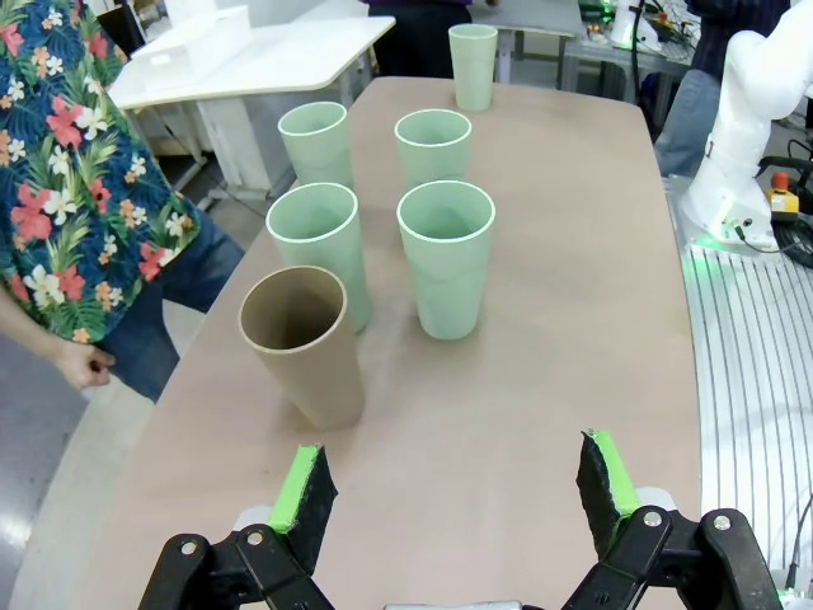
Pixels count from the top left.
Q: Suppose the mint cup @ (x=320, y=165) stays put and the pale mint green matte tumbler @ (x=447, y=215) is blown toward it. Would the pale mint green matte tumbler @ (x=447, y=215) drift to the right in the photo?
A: no
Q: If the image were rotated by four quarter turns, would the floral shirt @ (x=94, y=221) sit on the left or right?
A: left
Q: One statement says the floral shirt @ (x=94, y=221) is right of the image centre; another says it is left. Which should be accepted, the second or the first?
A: the second
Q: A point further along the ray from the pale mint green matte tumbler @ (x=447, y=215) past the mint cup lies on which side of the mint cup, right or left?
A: left
